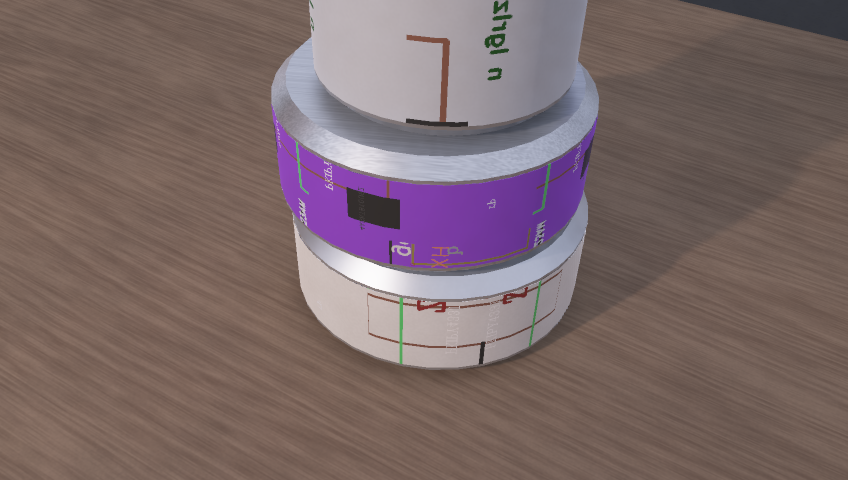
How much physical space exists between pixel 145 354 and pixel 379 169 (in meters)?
0.09

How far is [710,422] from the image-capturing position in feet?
0.68

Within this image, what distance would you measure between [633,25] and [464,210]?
24.7 cm

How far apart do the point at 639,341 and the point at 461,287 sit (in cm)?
6.5

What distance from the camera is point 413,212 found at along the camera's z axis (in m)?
0.18

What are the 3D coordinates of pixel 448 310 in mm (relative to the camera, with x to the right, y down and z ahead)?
(6, 18, 199)

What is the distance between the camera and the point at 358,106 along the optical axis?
0.18 meters

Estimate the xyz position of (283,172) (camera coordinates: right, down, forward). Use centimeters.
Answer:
(-3.6, -1.7, 20.4)

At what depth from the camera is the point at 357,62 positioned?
0.17 metres

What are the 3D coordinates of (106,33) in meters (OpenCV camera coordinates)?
(-0.148, -0.096, 0.368)

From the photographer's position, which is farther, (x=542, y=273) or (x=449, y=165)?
(x=542, y=273)

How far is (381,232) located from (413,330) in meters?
0.03

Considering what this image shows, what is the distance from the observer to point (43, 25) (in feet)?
1.22

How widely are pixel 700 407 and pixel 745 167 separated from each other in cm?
12.1

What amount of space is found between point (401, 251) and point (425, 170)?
0.02 meters

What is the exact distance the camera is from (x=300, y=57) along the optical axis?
0.683ft

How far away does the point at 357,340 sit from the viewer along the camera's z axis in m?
0.21

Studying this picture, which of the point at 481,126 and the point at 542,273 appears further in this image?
the point at 542,273

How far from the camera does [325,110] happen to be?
188mm

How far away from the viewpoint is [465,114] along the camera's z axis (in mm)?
173
